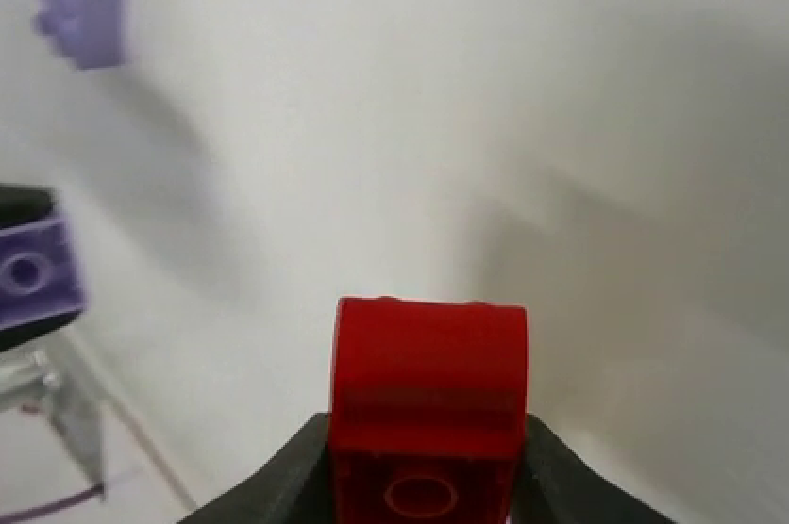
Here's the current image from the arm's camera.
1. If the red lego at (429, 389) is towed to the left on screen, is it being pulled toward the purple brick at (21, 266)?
Yes.
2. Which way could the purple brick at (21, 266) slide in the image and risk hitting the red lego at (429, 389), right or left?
Right.
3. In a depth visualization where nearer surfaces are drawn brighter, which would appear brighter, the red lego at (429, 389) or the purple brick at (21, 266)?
The red lego.
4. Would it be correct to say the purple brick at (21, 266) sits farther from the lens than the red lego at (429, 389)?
Yes.
